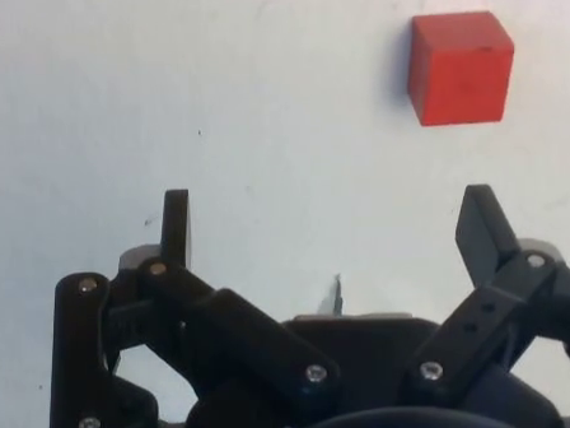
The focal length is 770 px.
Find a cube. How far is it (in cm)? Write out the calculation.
Pixel: (461, 69)
Opposite edges: (409, 68), (512, 68)
Size in the image = 512 - 409 = 103 px
Physical size ≈ 6.3 cm
Depth = focal length * physical size / size in the image = 770 * 6.3 / 103 = 47.1 cm
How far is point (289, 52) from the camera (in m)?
0.493
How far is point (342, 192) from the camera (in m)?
0.562
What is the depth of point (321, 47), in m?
0.490
